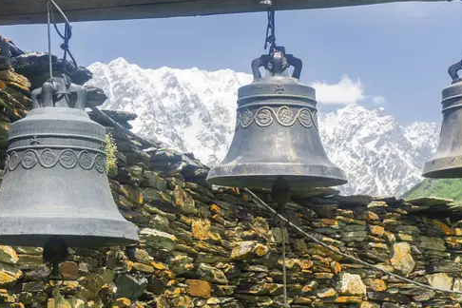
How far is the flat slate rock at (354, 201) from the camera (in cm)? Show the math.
Edge pixels: (337, 202), (371, 199)
Physical span ≈ 34.1 cm
Apparent span = sqrt((371 - 337)^2 + (202 - 199)^2) = 34 px
Focal length ≈ 820 px
Distance = focal length * physical span / apparent span = 820 * 34.1 / 34 = 822.4 cm
